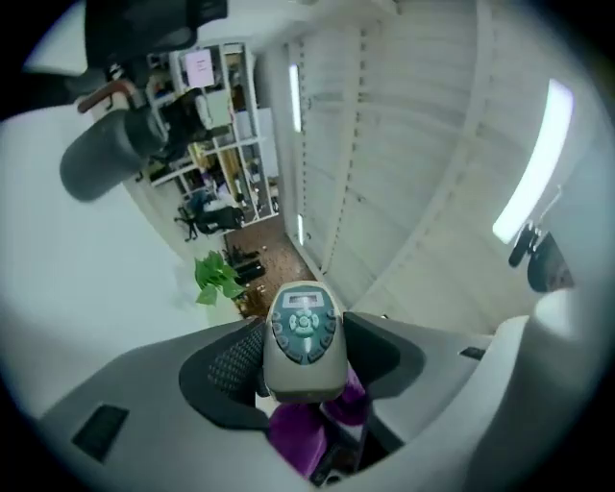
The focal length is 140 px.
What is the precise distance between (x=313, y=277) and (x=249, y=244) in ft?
8.274

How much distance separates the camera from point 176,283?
1.323 ft

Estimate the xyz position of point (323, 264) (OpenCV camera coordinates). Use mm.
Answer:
(571, 689, 4526)

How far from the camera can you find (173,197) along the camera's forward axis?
6.259 feet

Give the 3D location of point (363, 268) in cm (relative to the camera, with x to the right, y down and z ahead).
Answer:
(128.4, 56.4, 304.0)

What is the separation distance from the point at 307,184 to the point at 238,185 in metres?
1.770

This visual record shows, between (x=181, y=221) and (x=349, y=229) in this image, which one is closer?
(x=181, y=221)

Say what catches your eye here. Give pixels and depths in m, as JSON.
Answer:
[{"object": "remote control", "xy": [303, 338], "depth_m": 0.081}]

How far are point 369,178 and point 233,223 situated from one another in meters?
2.342

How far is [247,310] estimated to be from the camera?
351.4cm

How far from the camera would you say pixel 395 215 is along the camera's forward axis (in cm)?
193.4

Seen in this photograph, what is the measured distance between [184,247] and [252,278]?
2.575 m

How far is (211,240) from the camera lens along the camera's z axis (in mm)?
3502

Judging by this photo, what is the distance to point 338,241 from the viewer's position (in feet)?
11.732

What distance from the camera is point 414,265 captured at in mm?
1889

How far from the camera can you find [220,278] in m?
0.478

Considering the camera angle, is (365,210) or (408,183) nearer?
(408,183)

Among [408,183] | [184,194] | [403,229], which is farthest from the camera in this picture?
[184,194]
